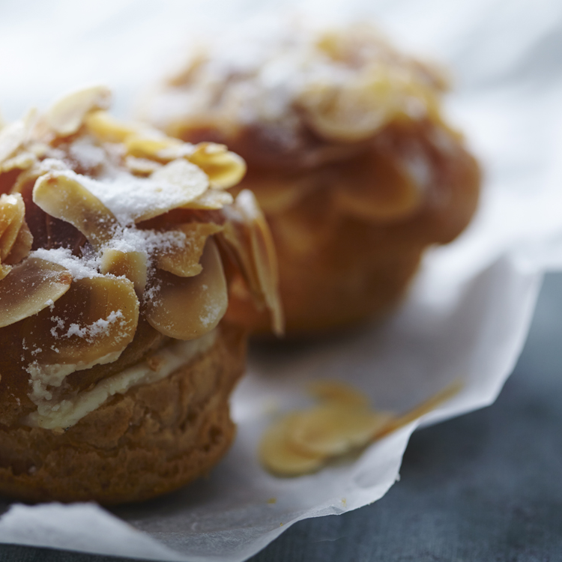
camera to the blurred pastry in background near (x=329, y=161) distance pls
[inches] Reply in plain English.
The z-distance from the camera to the blurred pastry in background near (x=329, y=161) is 8.8 inches.
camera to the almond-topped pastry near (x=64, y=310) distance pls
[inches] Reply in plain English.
The z-distance from the camera to the almond-topped pastry near (x=64, y=310) is 6.8 inches.
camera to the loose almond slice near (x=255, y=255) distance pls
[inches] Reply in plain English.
The z-distance from the camera to the loose almond slice near (x=255, y=255) is 7.5 inches.
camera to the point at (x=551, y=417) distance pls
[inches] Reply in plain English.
The z-distance from the camera to the point at (x=551, y=417) is 8.5 inches.
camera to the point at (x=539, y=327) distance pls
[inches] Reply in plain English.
The z-distance from the camera to the point at (x=539, y=327) is 9.6 inches.
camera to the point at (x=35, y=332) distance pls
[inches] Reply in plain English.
The z-distance from the camera to the point at (x=35, y=332) is 6.8 inches.
